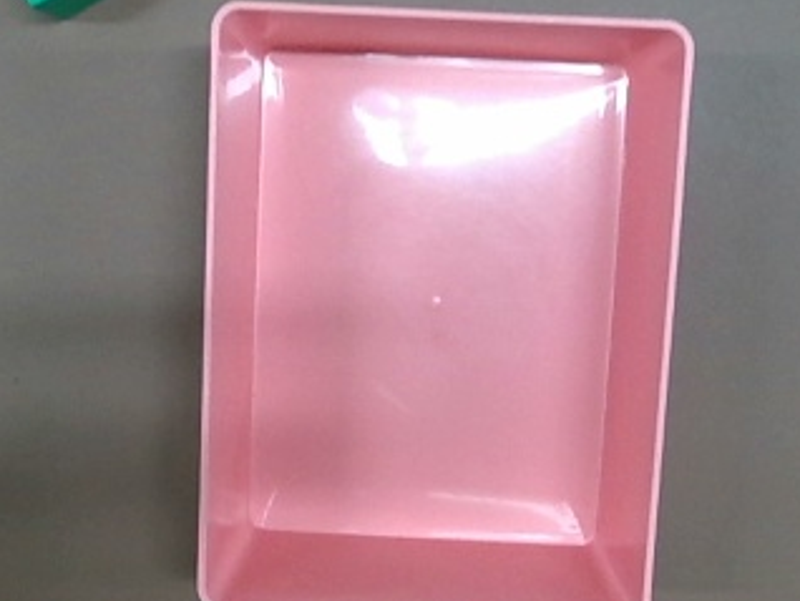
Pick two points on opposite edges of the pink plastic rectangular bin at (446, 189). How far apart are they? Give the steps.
Physical size ≈ 24.4 cm
Edges: (207, 307), (667, 328)
Size in the image = √((667 - 207)² + (328 - 307)²) = 460 px
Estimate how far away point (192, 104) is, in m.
0.59
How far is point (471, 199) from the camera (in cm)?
59.1
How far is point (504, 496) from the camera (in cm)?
61.2
